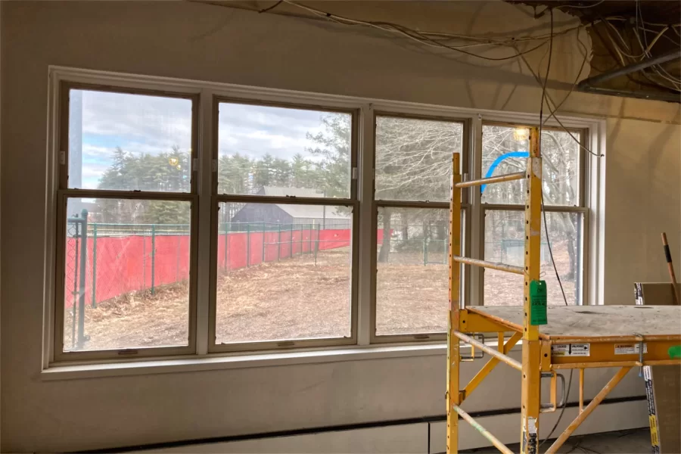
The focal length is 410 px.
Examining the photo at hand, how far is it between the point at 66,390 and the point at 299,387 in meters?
1.20

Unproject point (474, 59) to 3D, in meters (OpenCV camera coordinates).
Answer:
(0.89, -1.11, 2.68)

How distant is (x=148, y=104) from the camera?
90.0 inches

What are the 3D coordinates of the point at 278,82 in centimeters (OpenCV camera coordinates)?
(-36, -84, 236)

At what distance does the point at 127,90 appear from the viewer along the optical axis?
2250 mm

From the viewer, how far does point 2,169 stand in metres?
2.01

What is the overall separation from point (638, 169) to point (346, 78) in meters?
2.27

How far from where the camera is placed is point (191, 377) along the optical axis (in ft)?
7.30

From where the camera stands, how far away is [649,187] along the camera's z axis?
3.01 metres

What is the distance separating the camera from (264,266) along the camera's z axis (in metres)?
2.46

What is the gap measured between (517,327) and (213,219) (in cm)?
167

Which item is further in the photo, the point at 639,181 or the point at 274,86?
the point at 639,181

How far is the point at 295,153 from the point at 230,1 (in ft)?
2.99

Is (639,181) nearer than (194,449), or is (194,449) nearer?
(194,449)

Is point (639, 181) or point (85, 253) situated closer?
point (85, 253)

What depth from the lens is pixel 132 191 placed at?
224 centimetres

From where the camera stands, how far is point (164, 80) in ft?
7.37

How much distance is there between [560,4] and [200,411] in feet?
11.3

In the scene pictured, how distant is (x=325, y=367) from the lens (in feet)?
7.91

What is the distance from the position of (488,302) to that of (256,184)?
1.76 metres

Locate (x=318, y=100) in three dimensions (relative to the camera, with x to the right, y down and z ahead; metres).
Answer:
(-0.14, -0.78, 2.49)
